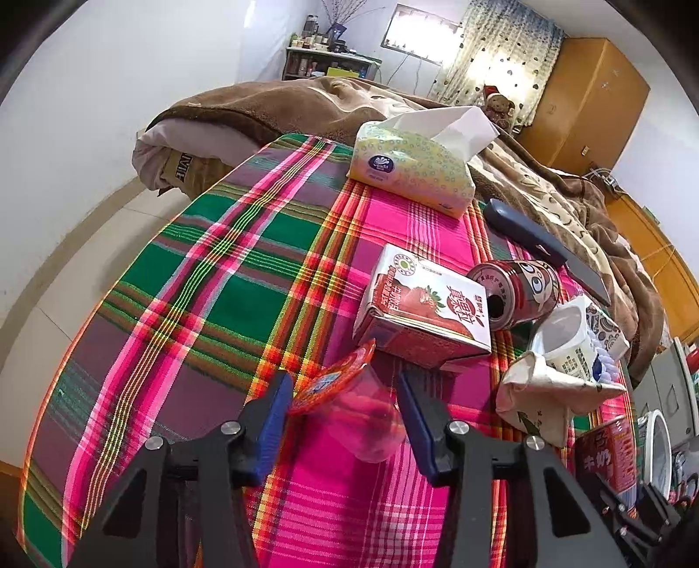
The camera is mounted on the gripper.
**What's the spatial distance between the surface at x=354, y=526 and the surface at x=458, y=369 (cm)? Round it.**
10 cm.

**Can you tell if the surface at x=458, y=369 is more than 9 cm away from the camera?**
Yes.

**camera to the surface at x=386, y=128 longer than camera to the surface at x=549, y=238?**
No.

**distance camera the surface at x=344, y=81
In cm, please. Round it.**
99 cm.

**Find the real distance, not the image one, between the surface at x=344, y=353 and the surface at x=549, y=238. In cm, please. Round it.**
34 cm.

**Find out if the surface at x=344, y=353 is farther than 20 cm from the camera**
No.

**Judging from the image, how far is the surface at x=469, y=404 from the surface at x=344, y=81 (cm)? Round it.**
145 cm.

